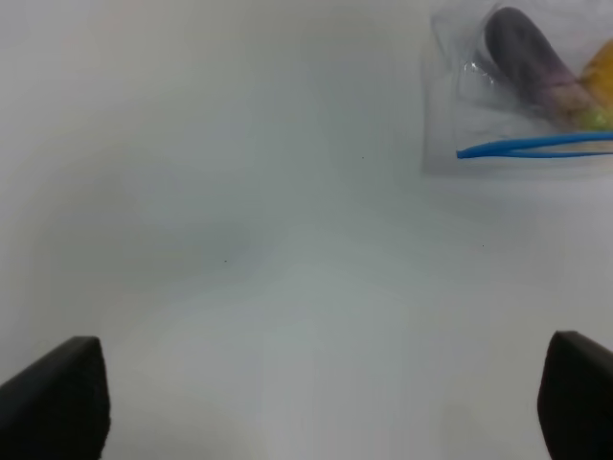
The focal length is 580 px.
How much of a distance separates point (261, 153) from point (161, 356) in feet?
0.635

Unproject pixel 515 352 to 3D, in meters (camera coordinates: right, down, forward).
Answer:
(0.142, 0.083, 0.408)

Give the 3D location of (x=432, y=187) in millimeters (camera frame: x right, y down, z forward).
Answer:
(101, -39, 485)

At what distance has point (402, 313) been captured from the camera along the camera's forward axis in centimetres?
42.0

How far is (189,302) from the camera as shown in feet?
1.354

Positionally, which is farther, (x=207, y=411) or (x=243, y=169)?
(x=243, y=169)

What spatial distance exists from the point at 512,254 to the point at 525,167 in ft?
0.294

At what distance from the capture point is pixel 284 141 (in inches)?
19.83

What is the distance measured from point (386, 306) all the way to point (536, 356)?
10.8 centimetres

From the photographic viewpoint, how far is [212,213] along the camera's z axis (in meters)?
0.460

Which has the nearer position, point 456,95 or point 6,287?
point 6,287

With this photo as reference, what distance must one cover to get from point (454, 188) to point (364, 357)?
0.566 feet

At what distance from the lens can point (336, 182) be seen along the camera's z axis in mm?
483

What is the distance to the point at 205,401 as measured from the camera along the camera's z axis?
0.372m

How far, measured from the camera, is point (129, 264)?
428 millimetres

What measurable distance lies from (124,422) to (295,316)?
0.129m

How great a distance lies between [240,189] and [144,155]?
0.089 meters

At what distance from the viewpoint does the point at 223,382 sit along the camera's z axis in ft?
1.245

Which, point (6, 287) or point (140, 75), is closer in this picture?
point (6, 287)

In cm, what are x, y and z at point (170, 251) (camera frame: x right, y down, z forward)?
(-10.6, 1.3, 43.7)

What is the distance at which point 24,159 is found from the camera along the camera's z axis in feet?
1.573
